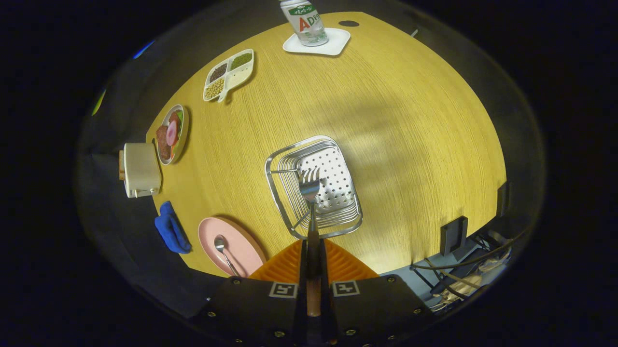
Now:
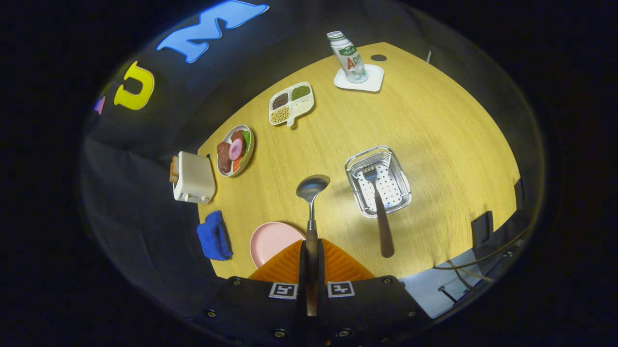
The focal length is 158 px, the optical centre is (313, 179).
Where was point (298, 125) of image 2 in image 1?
[232, 99]
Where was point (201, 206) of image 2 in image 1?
[154, 196]
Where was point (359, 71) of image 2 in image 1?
[316, 32]
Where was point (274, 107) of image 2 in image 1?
[210, 80]
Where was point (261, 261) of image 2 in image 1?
[216, 256]
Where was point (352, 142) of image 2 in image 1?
[293, 118]
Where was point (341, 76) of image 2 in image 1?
[293, 40]
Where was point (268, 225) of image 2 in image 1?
[210, 220]
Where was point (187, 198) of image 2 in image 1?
[136, 194]
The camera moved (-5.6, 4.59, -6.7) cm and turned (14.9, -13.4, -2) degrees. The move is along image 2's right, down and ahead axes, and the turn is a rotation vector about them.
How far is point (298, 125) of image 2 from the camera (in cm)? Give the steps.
Match in image 1: (232, 99)
Lens distortion: too large to triangulate
Estimated depth ≈ 42.0 cm
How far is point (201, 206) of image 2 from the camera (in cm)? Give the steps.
Match in image 1: (154, 196)
Lens distortion: too large to triangulate
Estimated depth ≈ 58.2 cm
